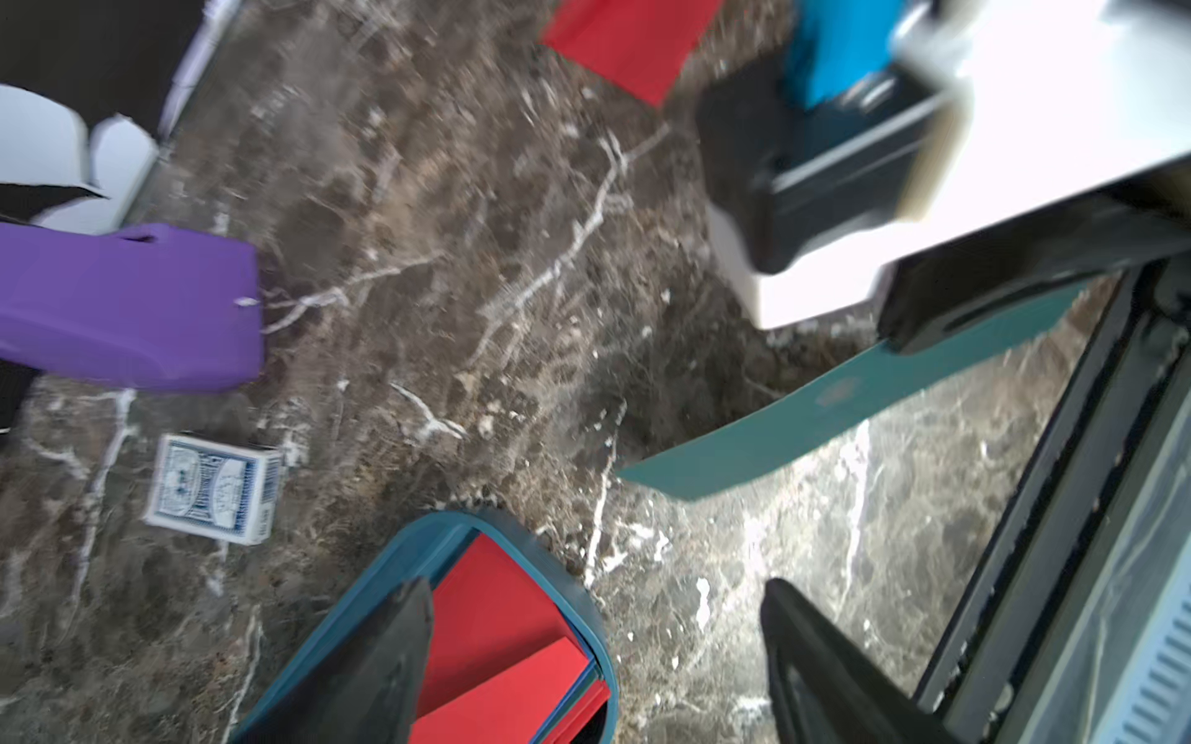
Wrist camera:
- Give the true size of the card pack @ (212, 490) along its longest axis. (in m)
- 0.097 metres
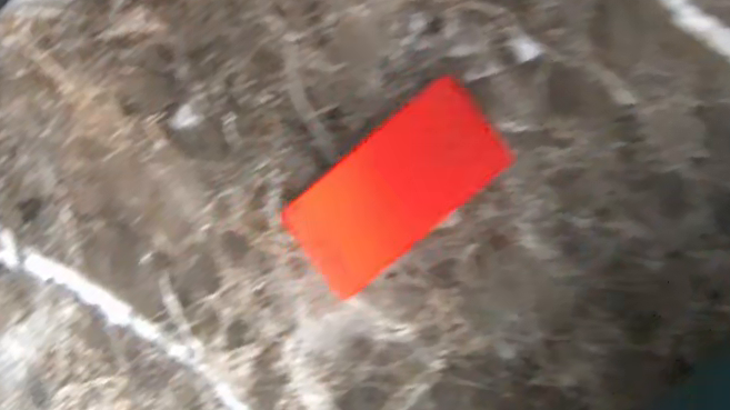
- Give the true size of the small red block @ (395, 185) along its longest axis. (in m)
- 0.059 metres
